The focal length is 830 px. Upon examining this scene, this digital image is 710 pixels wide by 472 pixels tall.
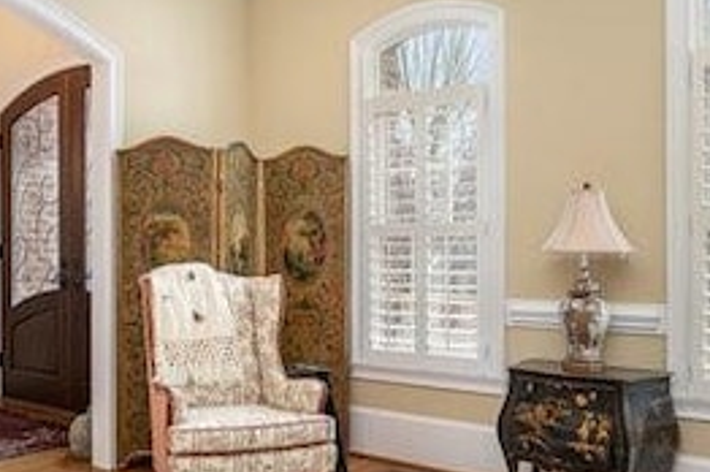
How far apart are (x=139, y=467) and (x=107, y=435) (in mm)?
269

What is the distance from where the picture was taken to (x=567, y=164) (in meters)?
4.54

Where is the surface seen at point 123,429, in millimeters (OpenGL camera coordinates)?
(-1369, -1138, -4696)

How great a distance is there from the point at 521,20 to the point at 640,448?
2289 mm

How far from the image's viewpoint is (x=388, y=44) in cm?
525

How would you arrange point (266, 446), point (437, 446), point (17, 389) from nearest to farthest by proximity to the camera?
point (266, 446)
point (437, 446)
point (17, 389)

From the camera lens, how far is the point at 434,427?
16.2ft

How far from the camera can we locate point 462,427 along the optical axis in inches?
190

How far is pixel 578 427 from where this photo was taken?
158 inches

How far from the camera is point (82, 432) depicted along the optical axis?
16.1 ft

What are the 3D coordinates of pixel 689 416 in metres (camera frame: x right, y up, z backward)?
(1.55, -0.86, -4.19)

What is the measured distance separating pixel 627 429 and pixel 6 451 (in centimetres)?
358

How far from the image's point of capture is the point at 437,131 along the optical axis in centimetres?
502

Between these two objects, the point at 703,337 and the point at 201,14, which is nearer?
the point at 703,337

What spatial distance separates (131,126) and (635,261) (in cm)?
290

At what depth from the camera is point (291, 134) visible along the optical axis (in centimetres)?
558

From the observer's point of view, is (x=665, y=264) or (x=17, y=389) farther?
(x=17, y=389)

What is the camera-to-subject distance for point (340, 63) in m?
5.35

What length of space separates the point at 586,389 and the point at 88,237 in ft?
11.9

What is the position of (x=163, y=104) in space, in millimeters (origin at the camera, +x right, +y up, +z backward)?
(-1227, 829, -5146)

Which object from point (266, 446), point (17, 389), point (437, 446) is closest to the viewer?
point (266, 446)

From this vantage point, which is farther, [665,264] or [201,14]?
[201,14]

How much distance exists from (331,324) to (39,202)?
2785 mm
